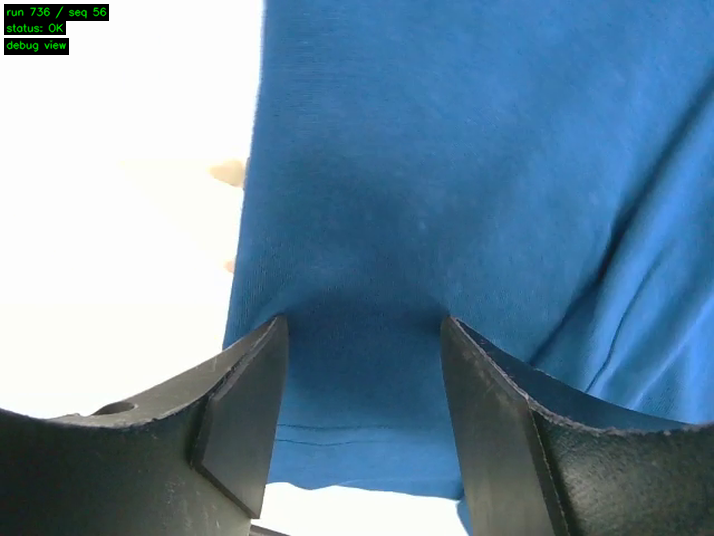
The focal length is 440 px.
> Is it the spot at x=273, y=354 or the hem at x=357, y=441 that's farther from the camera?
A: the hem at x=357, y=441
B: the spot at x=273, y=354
A
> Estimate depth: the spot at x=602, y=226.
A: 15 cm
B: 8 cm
A
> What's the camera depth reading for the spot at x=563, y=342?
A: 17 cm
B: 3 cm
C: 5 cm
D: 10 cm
A
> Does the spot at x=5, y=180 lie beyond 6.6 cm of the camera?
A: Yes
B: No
A
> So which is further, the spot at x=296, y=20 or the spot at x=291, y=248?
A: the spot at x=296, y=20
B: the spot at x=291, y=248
B
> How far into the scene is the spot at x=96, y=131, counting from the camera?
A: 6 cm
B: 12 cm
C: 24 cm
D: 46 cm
B
